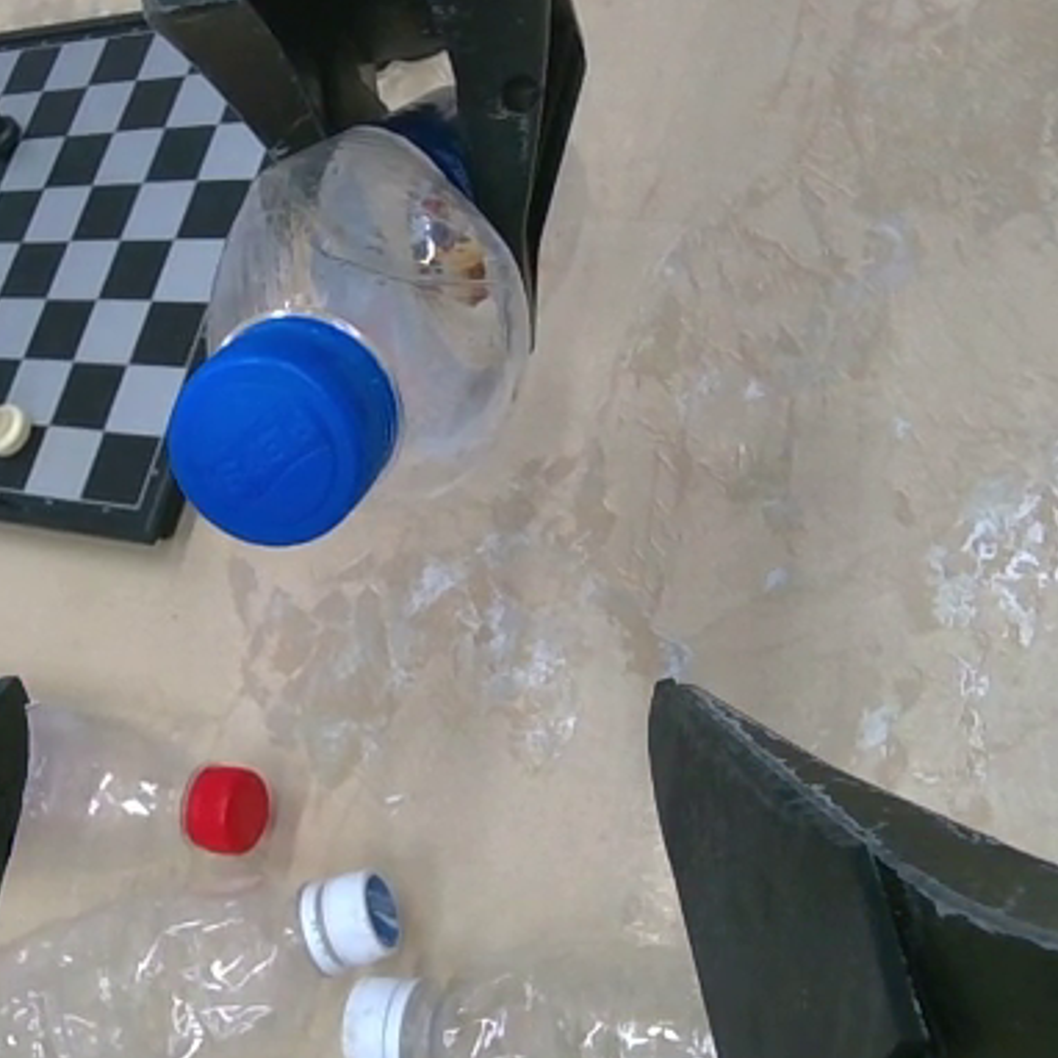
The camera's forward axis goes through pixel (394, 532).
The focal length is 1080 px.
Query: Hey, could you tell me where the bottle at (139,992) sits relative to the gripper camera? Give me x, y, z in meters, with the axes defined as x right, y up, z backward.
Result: -0.086, -0.156, -0.363
